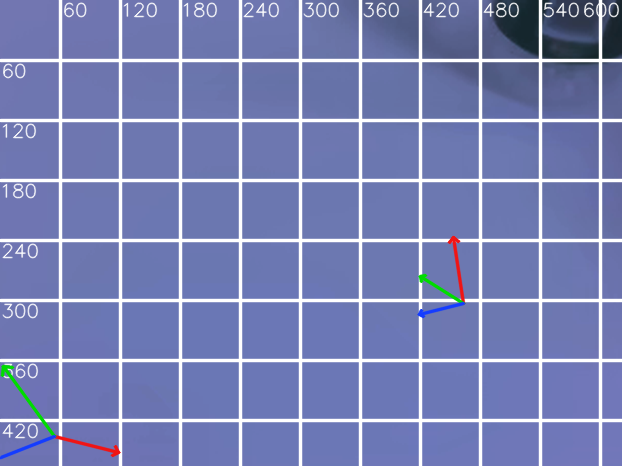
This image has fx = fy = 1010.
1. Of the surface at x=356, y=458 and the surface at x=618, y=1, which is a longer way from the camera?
The surface at x=618, y=1.
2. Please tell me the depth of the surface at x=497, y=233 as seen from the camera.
Around 30.4cm.
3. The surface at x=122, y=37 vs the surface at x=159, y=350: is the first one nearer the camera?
No.
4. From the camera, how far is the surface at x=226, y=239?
Around 29.7cm.
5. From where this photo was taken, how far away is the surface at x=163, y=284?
Around 28.7cm.
